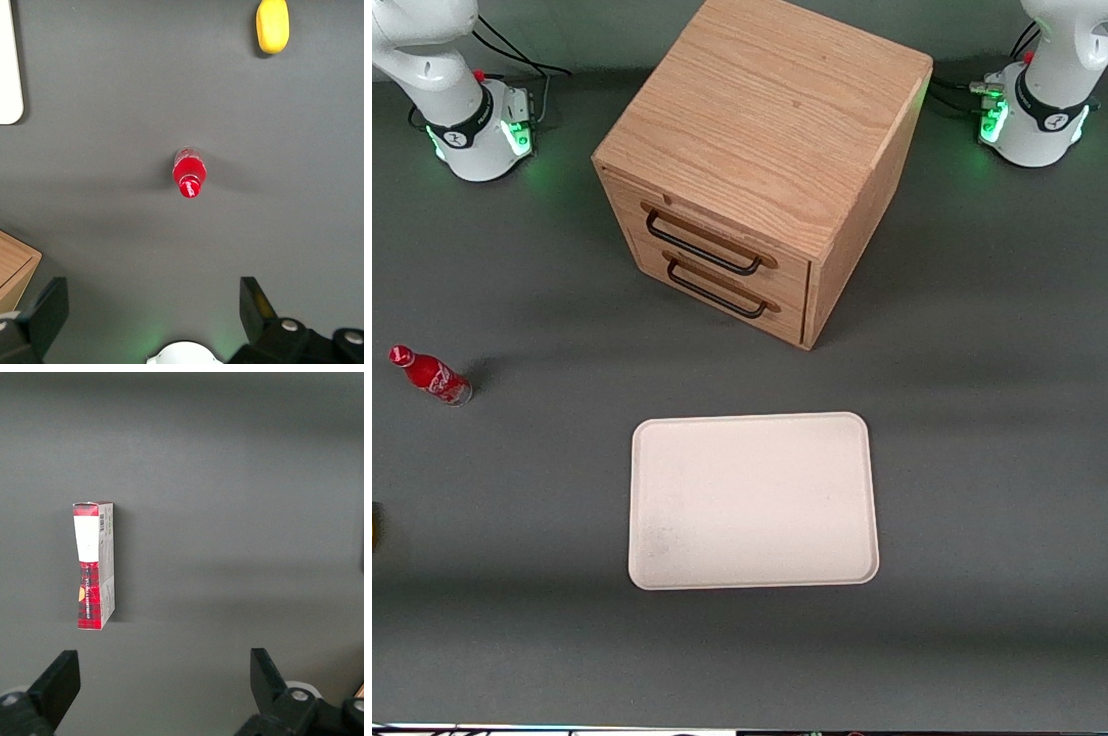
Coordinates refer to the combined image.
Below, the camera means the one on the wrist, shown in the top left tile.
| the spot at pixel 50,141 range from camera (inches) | 22 |
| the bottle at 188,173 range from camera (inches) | 16 |
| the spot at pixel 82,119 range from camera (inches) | 21 |
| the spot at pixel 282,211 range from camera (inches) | 23 |
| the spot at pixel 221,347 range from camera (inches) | 27 |
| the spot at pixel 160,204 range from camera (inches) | 23 |
